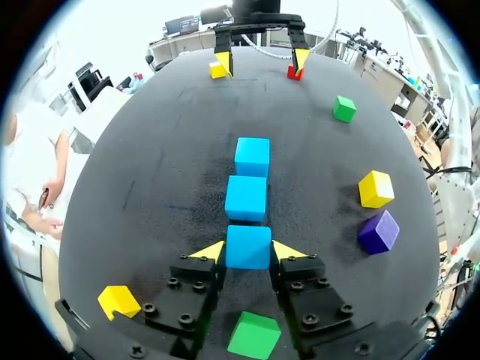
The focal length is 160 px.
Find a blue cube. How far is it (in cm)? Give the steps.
Pixel: (247, 246)
Edge pixels: (225, 246), (270, 248)
Apparent size = √((270 − 225)² + (248 − 246)²) = 45 px
Real size ≈ 2.9 cm
Distance = focal length × real size ÷ apparent size = 160 × 2.9 ÷ 45 = 10.3 cm
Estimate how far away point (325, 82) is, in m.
0.28
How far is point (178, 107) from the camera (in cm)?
23.2
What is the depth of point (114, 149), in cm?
19.5
